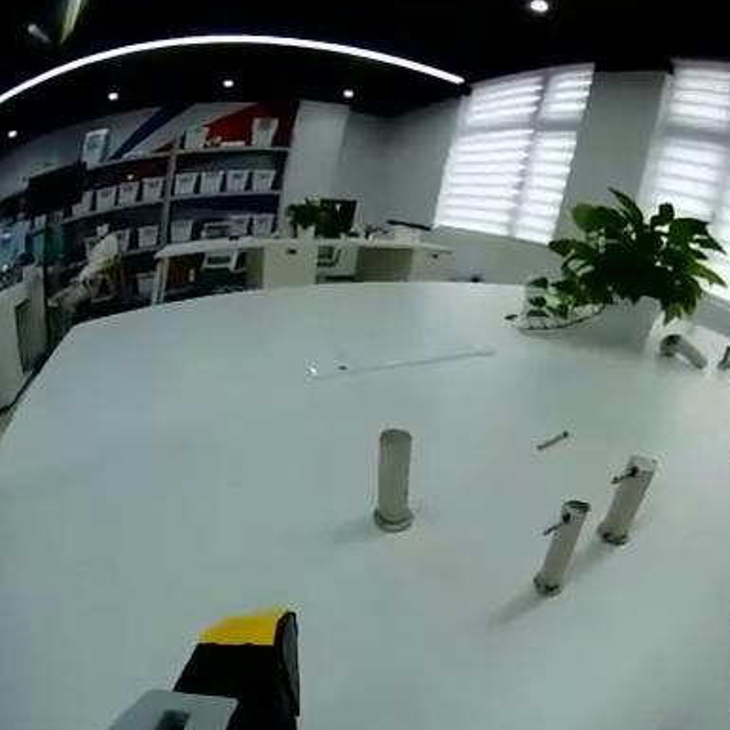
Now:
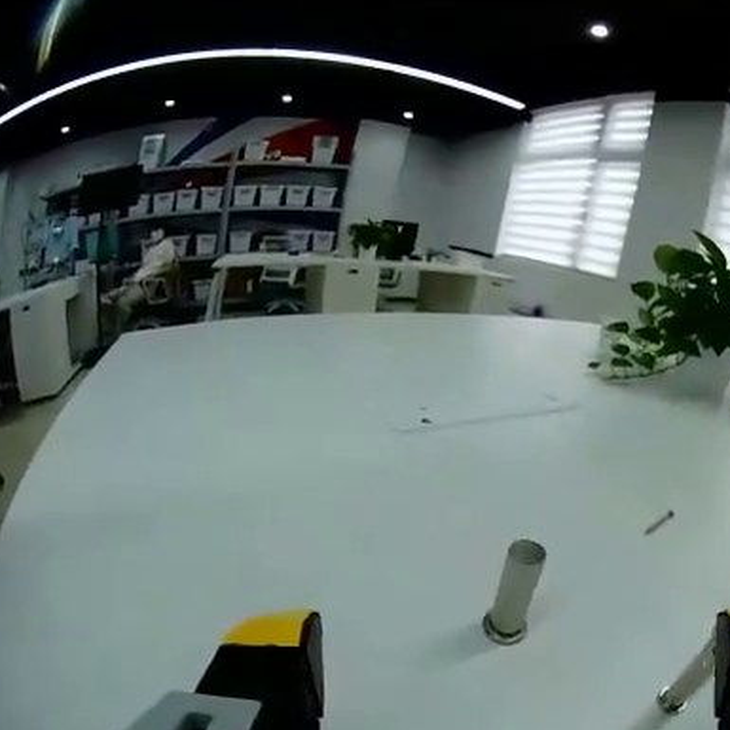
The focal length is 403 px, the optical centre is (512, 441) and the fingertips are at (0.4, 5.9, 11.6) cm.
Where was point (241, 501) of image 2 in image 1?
[185, 441]
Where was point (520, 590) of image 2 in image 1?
[396, 478]
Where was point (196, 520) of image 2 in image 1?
[146, 459]
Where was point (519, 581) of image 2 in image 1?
[395, 466]
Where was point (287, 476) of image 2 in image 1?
[223, 419]
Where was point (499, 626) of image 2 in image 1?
[386, 516]
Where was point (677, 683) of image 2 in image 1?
[546, 563]
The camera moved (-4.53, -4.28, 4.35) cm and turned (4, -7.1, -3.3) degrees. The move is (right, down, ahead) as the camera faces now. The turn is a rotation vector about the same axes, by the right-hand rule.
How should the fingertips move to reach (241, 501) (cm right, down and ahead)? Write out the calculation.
Same point in image 1: (185, 441)
Lens distortion: too large to triangulate
Estimated depth ≈ 25.8 cm
Right of the camera ≈ -21.0 cm
Down from the camera ≈ 4.6 cm
Offset = (right, down, depth) − fingertips = (-21.0, 4.6, 25.8) − (0.4, 5.9, 11.6) = (-21.4, -1.3, 14.2) cm
Is that point where the fingertips would close? no
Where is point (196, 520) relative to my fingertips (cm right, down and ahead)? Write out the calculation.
Same point in image 1: (146, 459)
Lens distortion: too large to triangulate
Estimated depth ≈ 22.5 cm
Right of the camera ≈ -23.4 cm
Down from the camera ≈ 5.8 cm
Offset = (right, down, depth) − fingertips = (-23.4, 5.8, 22.5) − (0.4, 5.9, 11.6) = (-23.8, -0.1, 10.9) cm
Is that point where the fingertips would close? no
